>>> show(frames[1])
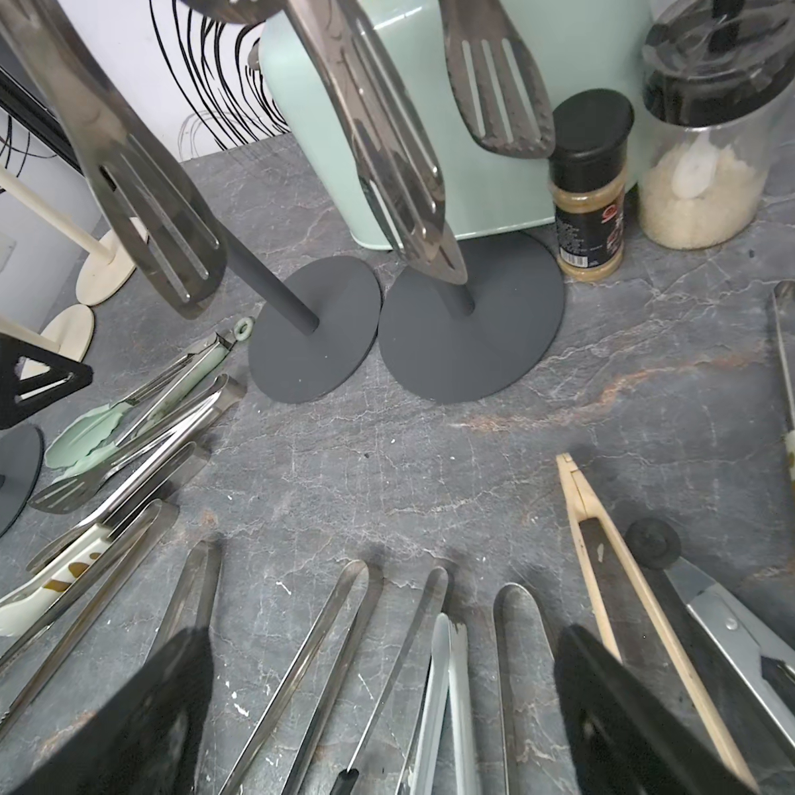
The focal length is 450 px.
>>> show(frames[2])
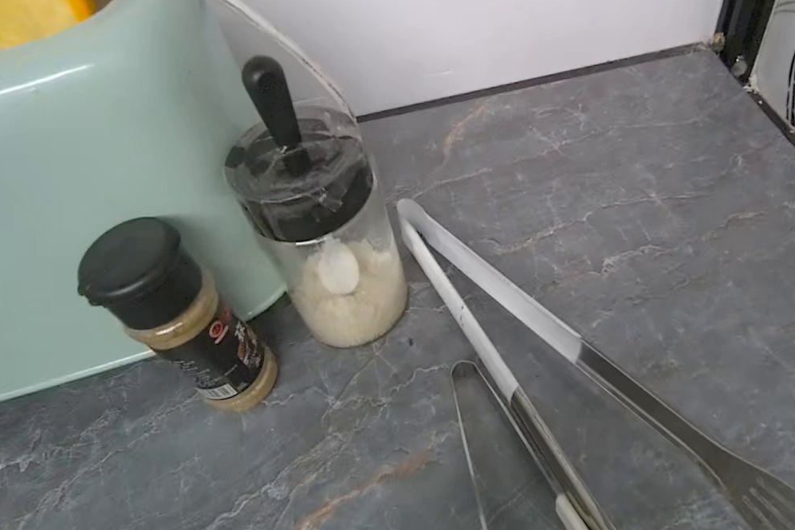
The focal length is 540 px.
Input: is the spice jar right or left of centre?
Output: left
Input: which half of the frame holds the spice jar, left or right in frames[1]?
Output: right
